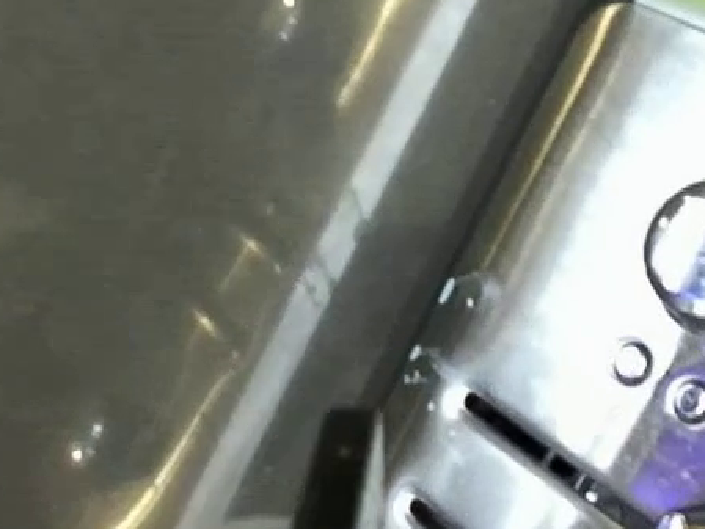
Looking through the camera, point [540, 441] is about 29 centimetres away.
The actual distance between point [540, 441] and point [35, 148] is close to 14 centimetres.
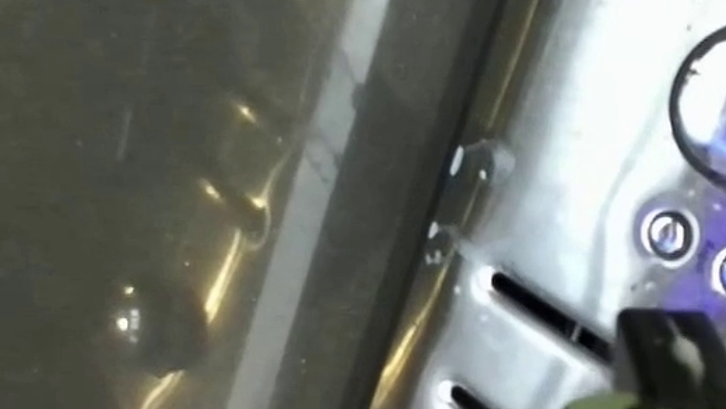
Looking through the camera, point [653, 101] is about 23 centimetres away.
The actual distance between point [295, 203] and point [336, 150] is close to 2 centimetres.
